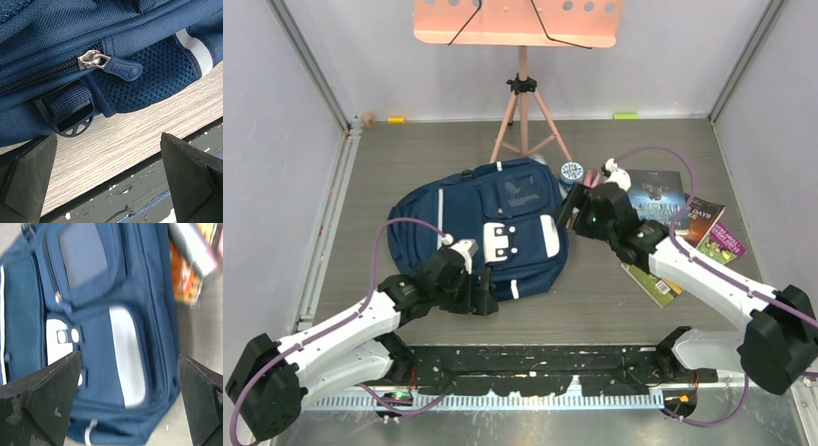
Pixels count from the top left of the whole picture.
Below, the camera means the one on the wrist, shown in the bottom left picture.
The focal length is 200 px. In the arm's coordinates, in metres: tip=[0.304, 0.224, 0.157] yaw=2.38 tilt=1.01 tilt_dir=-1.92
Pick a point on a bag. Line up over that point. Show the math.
Bag: at (92, 316)
Spot straight below the gripper: (166, 351)
Offset right in the picture ≈ -0.092 m
Offset up in the picture ≈ 0.040 m
Picture right, in the arm's axes = (cos(yaw), sin(yaw)) = (cos(2.38), sin(2.38)) = (-0.724, 0.690)
Picture up, in the arm's axes = (-sin(yaw), cos(yaw)) = (-0.690, -0.724)
Move = offset right × picture right + offset up × picture up = -0.092 × (-0.724, 0.690) + 0.040 × (-0.690, -0.724) = (0.039, -0.092) m
Target = tip + move = (0.304, 0.224) + (0.039, -0.092) = (0.343, 0.132) m
Length of the move = √(0.039² + (-0.092)²) = 0.100 m
Lined up already (within 0.02 m)? 0.100 ≥ 0.02, so no
